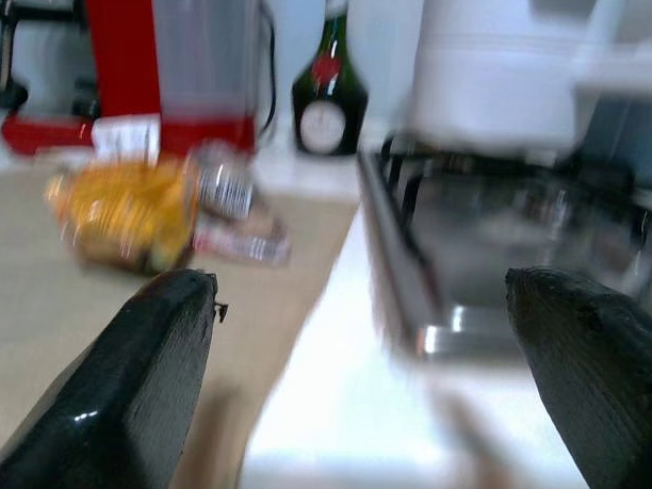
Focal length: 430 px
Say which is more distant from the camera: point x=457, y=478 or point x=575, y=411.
Point x=457, y=478 is the farther one.

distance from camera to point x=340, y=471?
Roughly 5.2 inches from the viewpoint.

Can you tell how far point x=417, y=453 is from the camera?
Close to 5.4 inches.

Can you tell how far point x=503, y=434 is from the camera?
It's roughly 5.7 inches from the lens.

